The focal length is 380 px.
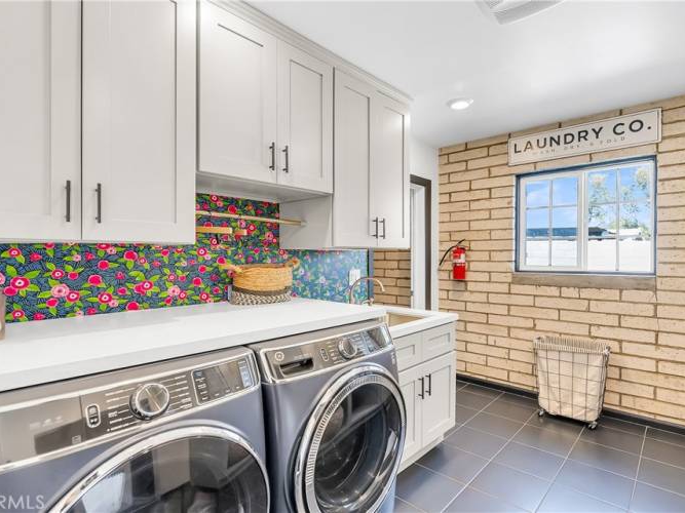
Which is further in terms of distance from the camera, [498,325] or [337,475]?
[498,325]

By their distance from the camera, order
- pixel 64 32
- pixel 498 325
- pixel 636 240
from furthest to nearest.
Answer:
1. pixel 498 325
2. pixel 636 240
3. pixel 64 32

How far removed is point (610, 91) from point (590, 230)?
114cm

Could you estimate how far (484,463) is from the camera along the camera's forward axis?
94.2 inches

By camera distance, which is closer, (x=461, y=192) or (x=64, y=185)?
(x=64, y=185)

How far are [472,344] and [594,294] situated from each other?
118 centimetres

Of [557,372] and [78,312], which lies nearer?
[78,312]

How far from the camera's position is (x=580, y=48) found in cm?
206

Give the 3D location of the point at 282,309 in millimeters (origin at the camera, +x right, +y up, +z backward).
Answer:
(-279, -248, -1755)

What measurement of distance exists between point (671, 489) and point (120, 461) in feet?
9.19

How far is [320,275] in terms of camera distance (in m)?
2.56

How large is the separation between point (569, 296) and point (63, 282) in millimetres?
3524

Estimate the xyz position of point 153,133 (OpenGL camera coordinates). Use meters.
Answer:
(-0.70, 0.45, -1.39)

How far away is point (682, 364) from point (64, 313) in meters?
3.80

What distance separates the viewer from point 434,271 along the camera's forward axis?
400 centimetres

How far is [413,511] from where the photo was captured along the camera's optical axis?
1946 mm

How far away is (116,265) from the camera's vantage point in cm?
163

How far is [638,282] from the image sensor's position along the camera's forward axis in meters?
2.89

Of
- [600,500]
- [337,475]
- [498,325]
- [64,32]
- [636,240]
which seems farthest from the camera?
[498,325]

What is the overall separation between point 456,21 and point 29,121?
181 centimetres

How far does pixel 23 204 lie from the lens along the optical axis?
1.12 meters

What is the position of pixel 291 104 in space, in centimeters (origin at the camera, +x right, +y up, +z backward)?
(-25, 76, -186)

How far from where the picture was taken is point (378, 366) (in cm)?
152
